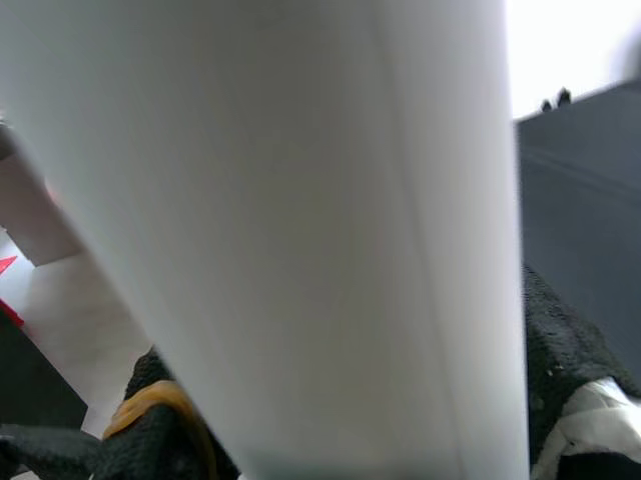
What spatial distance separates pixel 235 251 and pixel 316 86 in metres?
0.020

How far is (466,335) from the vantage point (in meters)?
0.052

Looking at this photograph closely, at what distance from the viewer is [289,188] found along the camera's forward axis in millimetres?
42

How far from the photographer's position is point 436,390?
0.054 meters

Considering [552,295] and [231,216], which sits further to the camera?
[552,295]

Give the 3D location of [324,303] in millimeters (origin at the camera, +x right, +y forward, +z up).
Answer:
(0, 48, -8)

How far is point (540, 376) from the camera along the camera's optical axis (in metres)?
0.061

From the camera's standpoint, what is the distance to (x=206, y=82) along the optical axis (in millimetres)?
38

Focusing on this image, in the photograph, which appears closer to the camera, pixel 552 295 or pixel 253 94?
pixel 253 94

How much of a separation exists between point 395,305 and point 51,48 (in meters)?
0.044

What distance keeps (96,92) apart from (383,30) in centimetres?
2.8

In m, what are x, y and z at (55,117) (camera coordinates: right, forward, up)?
(-0.028, 0.041, 0.012)

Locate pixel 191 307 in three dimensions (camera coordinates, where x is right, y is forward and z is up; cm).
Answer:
(-1.7, 5.1, -0.9)

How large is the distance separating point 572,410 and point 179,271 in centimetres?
5.8

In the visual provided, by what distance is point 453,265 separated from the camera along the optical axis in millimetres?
48

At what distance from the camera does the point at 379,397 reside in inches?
2.16

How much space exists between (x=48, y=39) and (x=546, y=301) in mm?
74

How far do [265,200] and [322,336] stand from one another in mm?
19

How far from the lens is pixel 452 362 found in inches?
2.09

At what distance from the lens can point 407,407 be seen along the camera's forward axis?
55mm

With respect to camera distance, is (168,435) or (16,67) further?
(168,435)
